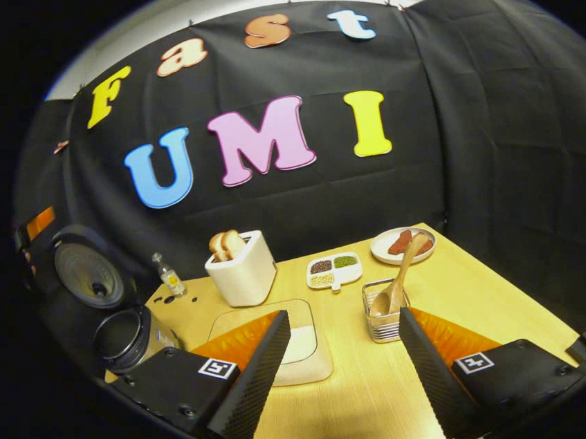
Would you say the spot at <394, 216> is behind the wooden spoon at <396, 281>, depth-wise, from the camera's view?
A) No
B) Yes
B
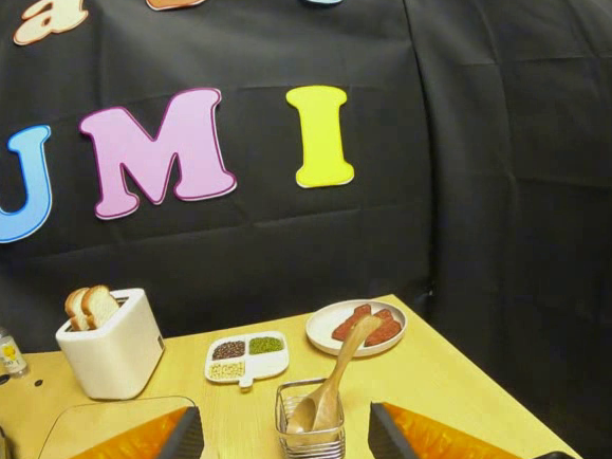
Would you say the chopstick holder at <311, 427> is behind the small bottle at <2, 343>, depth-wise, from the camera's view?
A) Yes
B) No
B
